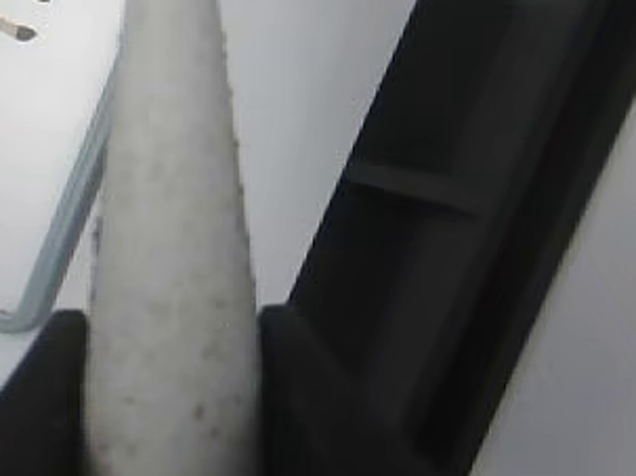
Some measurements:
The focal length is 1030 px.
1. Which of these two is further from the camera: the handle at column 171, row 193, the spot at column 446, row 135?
spot at column 446, row 135
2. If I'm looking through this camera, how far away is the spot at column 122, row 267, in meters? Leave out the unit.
0.10
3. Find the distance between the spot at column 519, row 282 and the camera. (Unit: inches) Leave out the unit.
10
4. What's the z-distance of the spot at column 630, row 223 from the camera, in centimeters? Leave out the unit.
38
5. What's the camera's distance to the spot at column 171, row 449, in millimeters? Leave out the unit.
95
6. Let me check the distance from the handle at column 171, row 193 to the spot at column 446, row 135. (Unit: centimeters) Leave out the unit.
26
